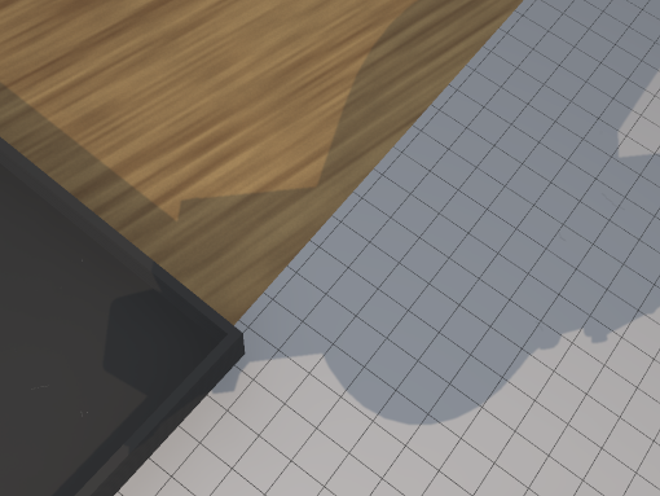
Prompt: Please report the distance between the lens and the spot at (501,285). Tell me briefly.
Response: Somewhere near 268mm.

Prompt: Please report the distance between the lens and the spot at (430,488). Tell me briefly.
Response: Somewhere near 234mm.

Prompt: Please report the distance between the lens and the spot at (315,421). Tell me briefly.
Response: Somewhere near 242mm.

